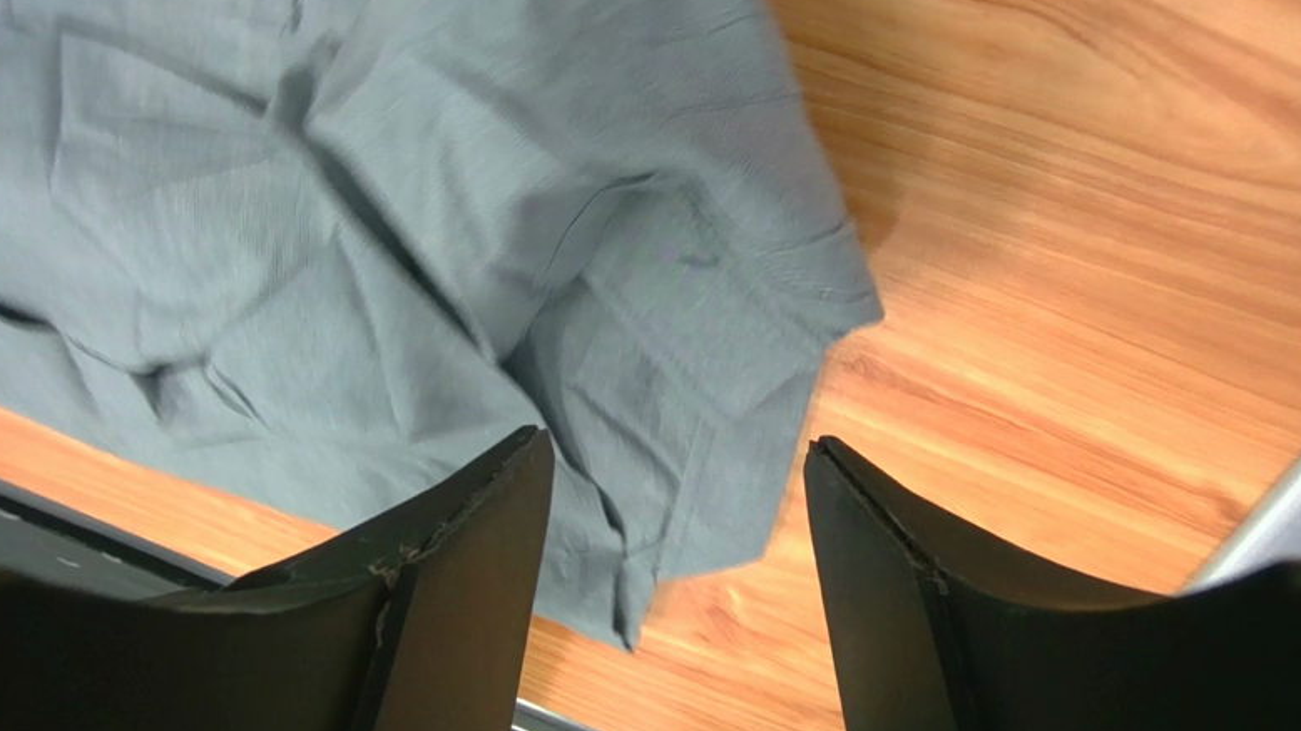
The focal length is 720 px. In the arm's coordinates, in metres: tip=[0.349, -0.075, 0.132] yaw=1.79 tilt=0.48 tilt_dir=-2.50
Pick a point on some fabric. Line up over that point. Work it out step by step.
Fabric: pixel (408, 204)
Spot straight below the gripper: (747, 275)
Offset right in the picture: about -0.115 m
Offset up in the picture: about 0.023 m
Picture right, in the arm's axes = (cos(yaw), sin(yaw)) = (cos(1.79), sin(1.79)) = (-0.217, 0.976)
Picture up, in the arm's axes = (-sin(yaw), cos(yaw)) = (-0.976, -0.217)
Move = offset right * picture right + offset up * picture up = -0.115 * (-0.217, 0.976) + 0.023 * (-0.976, -0.217) = (0.003, -0.117) m
New position = tip + move = (0.349, -0.075) + (0.003, -0.117) = (0.352, -0.192) m
Distance to move = sqrt(0.003^2 + (-0.117)^2) = 0.117 m
Lined up before the move (within 0.02 m)? 0.117 >= 0.02, so no
